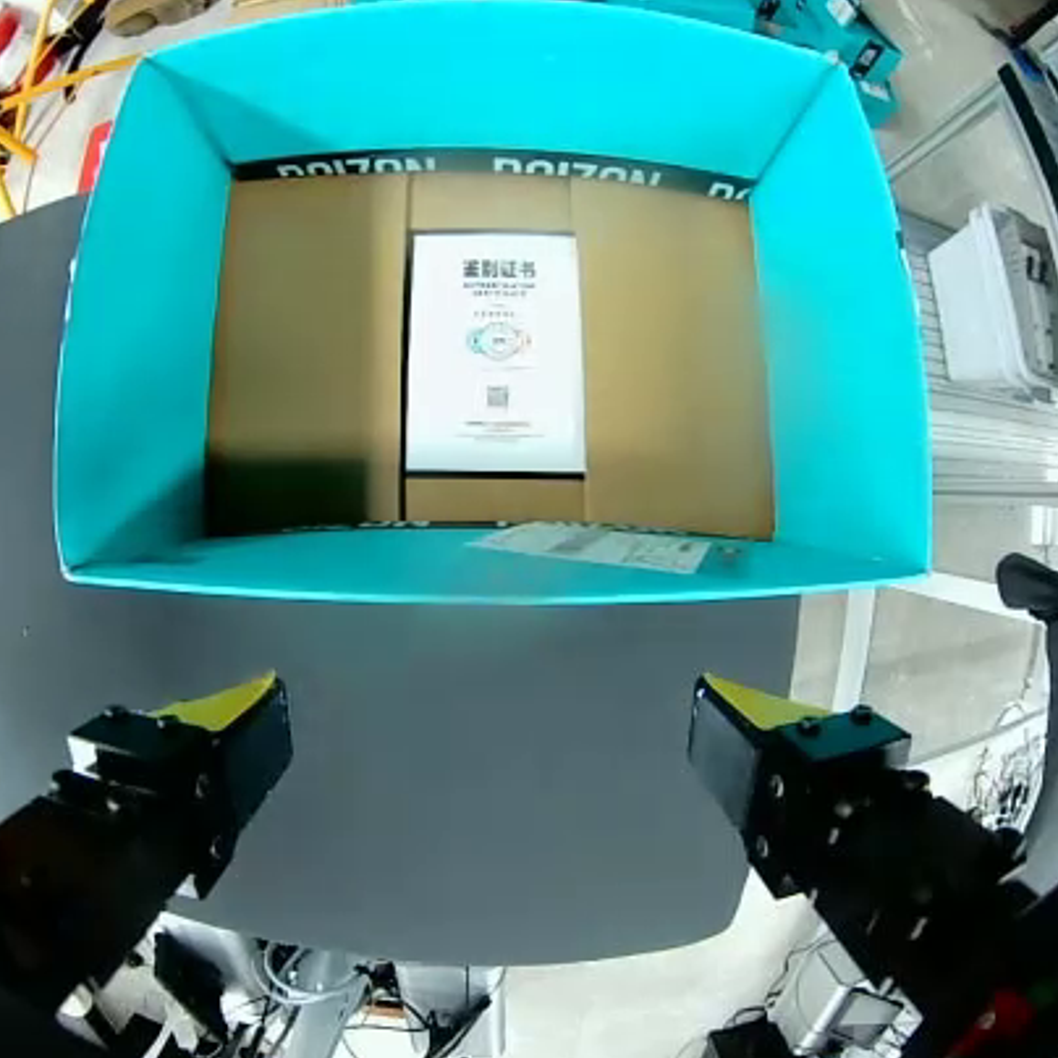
Quick check: the paper sheet wider than 5 cm? Answer: Yep.
Can you tell me which is farther away, the paper sheet or the teal box? Answer: I think the paper sheet.
